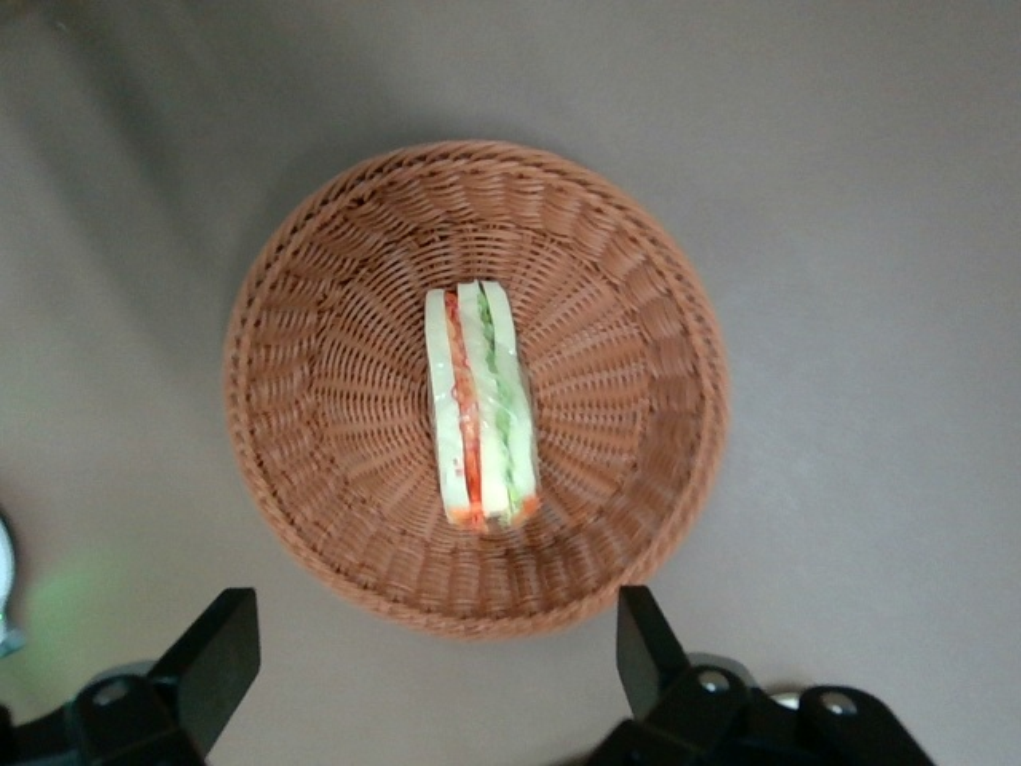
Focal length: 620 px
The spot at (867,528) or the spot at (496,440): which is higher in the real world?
spot at (496,440)
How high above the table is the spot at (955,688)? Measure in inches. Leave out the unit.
0
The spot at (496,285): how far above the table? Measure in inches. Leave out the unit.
1
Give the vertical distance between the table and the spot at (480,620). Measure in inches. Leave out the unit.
2
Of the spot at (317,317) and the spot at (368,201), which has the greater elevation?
spot at (368,201)
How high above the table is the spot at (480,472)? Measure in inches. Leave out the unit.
5
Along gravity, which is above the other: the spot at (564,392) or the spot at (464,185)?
spot at (464,185)
